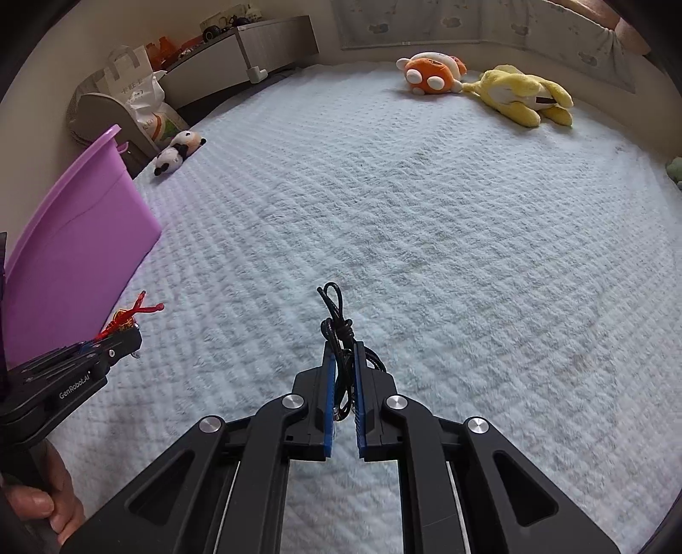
[request] closer one? the surface at (343, 93) / the surface at (429, 211)
[reply] The surface at (429, 211)
[request] The surface at (453, 236) closer than 4 in to the lens? Answer yes or no.
[reply] No
[request] In three-dimensional space, how far apart are the surface at (217, 177) and the surface at (453, 236)?
[reply] 14.2 in
[request] Say the depth of the surface at (147, 350).
[reply] 8.5 in
[request] Is the separation between the surface at (217, 177) and the camera under 30 in? Answer yes or no.
[reply] Yes
[request] From the camera, how far is the surface at (452, 249)?
[reply] 8.5 in
[request] What is the Euclidean distance between the surface at (147, 350) and the surface at (452, 249)?
[reply] 12.5 in
